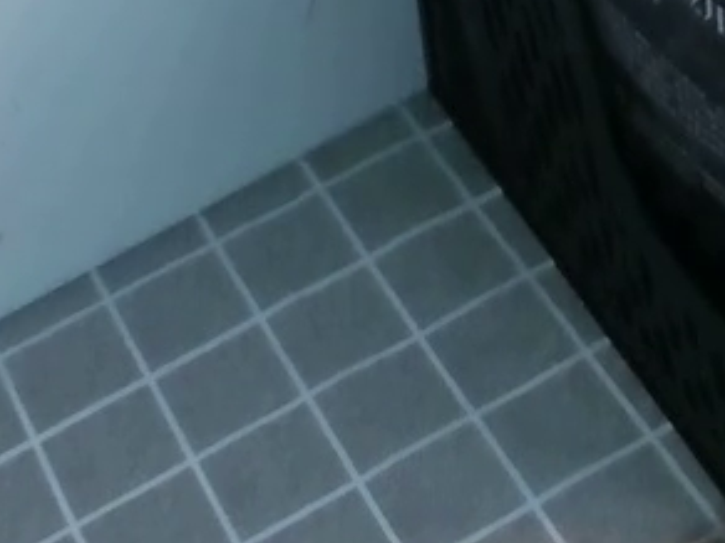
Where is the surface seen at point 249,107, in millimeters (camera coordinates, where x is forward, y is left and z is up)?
(621, 47, 68)

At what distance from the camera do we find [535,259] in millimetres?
629

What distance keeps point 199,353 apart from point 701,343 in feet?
0.696

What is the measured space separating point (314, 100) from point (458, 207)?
0.077 m

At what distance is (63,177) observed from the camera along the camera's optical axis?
591 mm

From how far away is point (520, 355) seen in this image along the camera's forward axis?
603 mm

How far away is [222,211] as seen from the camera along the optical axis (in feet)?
2.170

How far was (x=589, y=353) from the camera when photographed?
60.0 centimetres

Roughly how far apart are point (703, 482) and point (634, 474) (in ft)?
0.081

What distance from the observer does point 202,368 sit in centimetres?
61.7

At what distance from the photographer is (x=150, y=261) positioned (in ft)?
2.136

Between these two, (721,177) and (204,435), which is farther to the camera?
(204,435)

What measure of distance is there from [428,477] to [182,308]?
0.132 meters

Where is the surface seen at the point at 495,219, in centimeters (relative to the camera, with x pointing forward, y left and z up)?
(64.3, -5.7, 2.2)

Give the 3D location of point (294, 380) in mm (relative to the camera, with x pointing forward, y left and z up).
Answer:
(609, 28, -44)

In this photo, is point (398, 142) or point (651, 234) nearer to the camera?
point (651, 234)

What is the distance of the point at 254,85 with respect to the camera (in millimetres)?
613

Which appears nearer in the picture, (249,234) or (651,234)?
(651,234)

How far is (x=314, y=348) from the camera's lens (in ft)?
2.021

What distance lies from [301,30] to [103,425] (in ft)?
0.588

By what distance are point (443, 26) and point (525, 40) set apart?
0.089m
